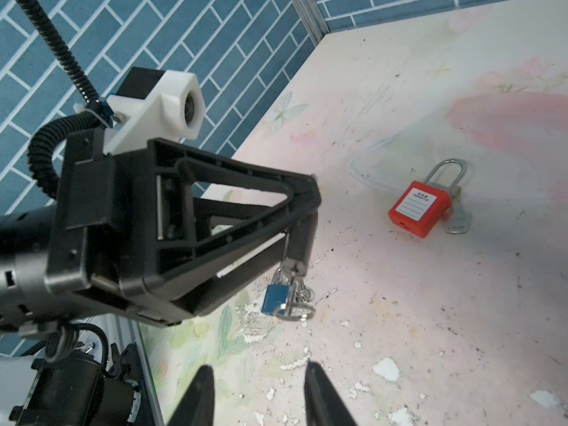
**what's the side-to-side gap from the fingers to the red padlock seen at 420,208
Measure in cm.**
17.2 centimetres to the right

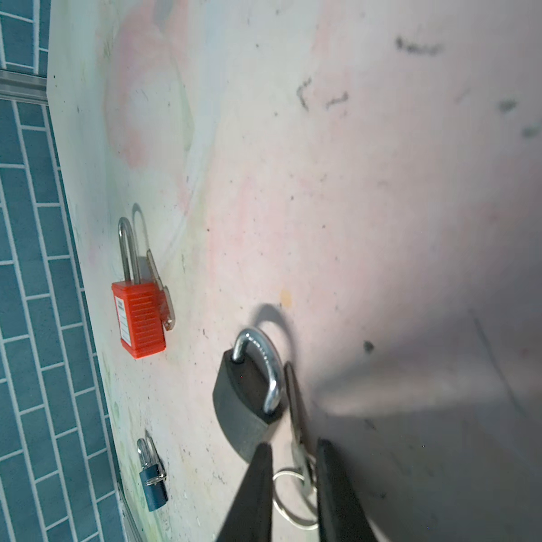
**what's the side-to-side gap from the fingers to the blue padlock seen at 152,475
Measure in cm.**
12.9 centimetres to the left

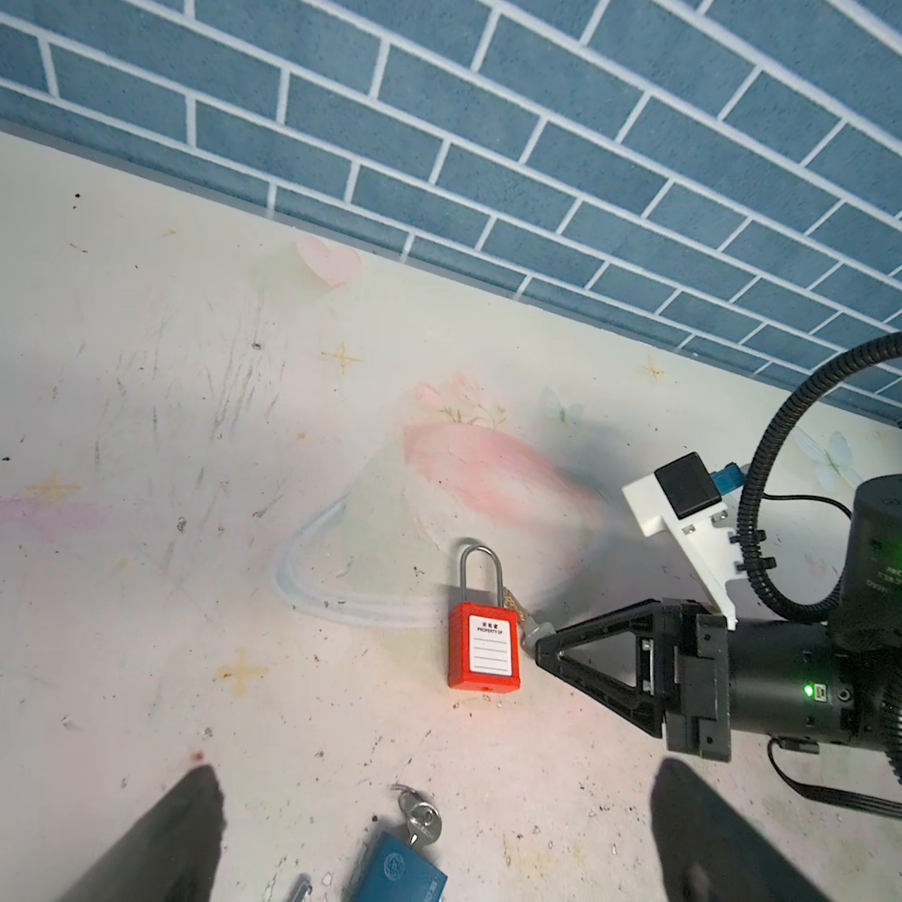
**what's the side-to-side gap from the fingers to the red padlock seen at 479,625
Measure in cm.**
3.1 centimetres to the right

